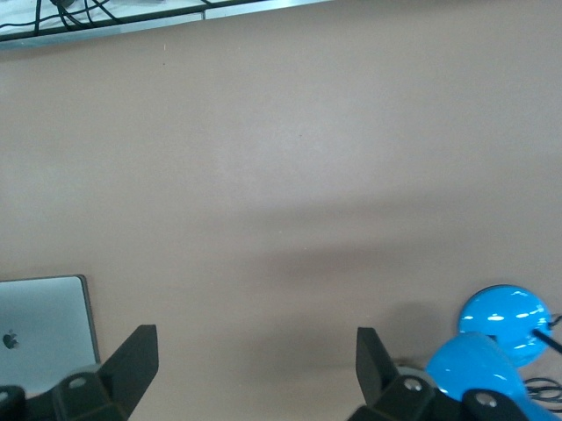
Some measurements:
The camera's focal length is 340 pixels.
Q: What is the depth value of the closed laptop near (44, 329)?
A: 60.7 cm
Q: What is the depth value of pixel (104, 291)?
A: 59.9 cm
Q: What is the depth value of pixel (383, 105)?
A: 53.0 cm
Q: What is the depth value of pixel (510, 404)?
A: 9.4 cm
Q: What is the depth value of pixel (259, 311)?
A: 58.2 cm
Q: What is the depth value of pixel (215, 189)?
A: 56.4 cm
